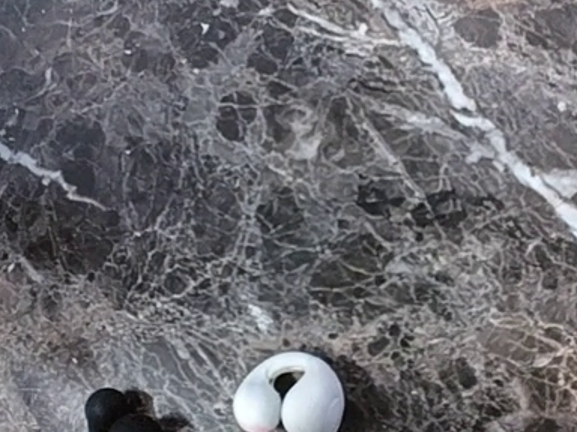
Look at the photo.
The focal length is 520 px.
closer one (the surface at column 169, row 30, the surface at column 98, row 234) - the surface at column 98, row 234
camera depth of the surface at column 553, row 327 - 11.1 centimetres
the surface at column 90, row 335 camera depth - 15.3 centimetres
